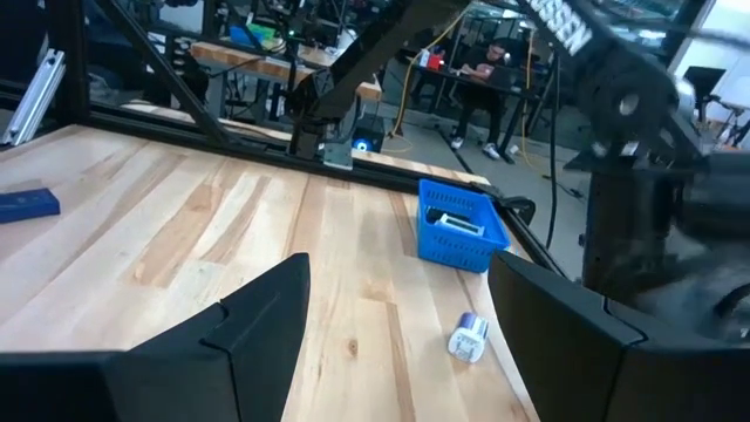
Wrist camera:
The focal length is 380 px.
Should a rope on the blue block located at 29,204 be pulled leftwards to centre it in the frame? No
Suppose the blue block located at 29,204 and a cup placed at the exact middle of the image trade positions. Which way does the blue block located at 29,204 travel, left or right? Right
